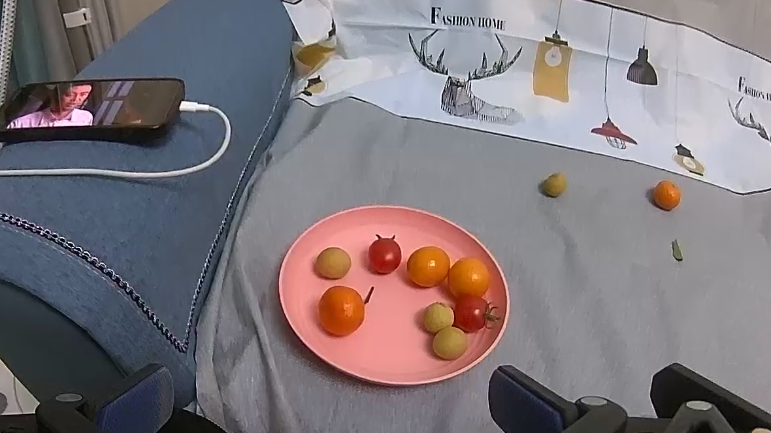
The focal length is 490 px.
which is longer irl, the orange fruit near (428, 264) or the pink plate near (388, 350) pink plate
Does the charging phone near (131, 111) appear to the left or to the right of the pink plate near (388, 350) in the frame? left
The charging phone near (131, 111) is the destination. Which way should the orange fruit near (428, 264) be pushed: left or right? left
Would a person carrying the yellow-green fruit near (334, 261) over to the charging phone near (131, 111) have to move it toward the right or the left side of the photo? left
